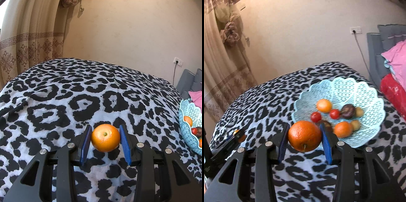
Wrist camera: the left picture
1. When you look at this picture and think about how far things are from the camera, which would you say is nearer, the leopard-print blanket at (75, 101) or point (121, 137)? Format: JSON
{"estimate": "point (121, 137)"}
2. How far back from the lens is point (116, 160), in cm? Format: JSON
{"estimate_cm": 12.9}
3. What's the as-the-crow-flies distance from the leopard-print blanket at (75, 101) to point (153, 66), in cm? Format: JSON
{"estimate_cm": 118.1}
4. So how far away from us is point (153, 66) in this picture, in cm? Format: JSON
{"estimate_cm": 103.9}
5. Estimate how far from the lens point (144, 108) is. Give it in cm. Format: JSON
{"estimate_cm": 24.0}
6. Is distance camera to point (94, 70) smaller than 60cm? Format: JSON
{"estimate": true}
